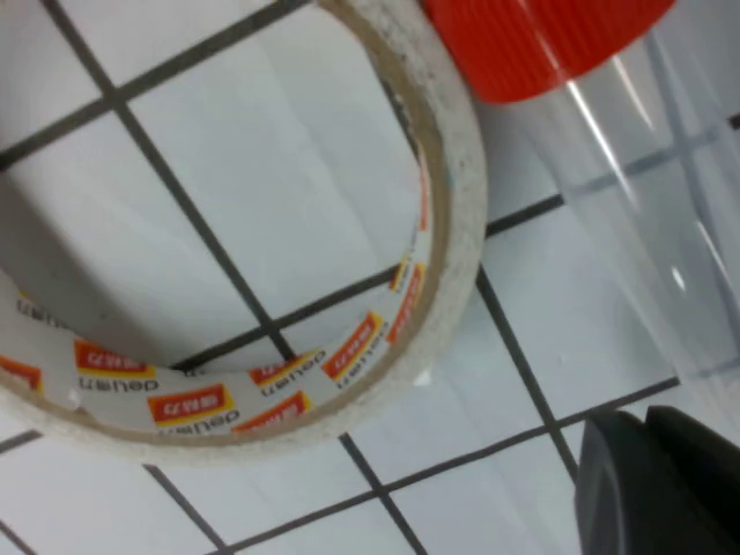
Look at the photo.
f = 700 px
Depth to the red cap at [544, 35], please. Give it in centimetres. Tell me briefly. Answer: 8.2 cm or so.
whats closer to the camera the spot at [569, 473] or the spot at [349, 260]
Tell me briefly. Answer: The spot at [349, 260], it seems.
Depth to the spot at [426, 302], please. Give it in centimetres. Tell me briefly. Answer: Approximately 11.2 cm.
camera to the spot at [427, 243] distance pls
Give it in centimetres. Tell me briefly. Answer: Roughly 11.2 cm from the viewpoint.
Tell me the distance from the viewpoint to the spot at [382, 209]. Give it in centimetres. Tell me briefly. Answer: Approximately 12.2 cm.
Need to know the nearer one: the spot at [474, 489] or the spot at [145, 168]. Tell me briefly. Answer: It's the spot at [145, 168].
